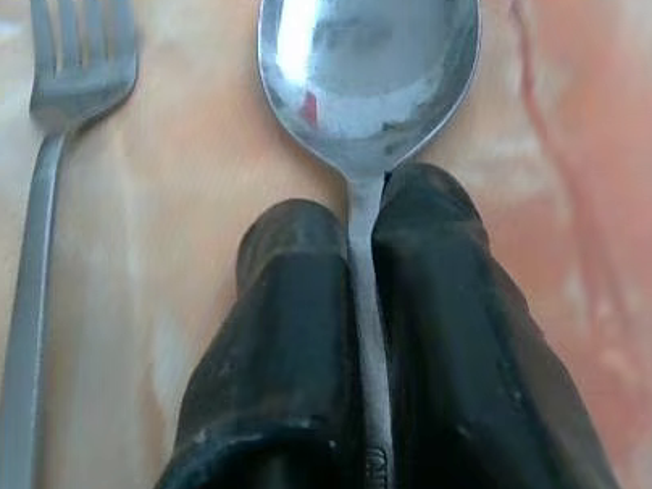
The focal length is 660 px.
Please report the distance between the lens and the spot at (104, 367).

approximately 0.098 meters

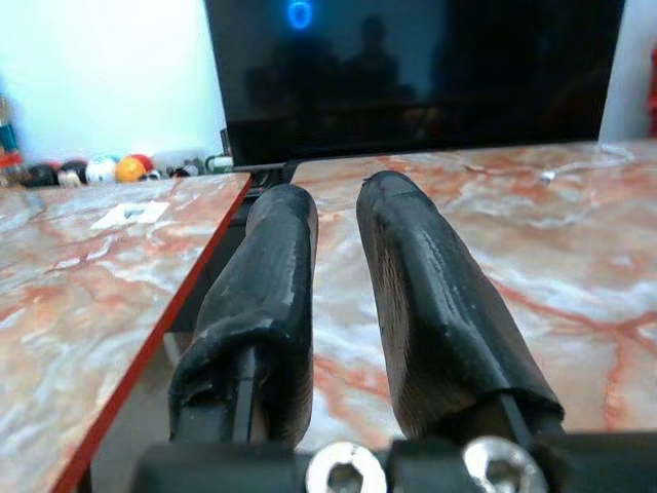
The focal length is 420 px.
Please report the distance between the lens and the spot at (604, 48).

approximately 0.900 meters

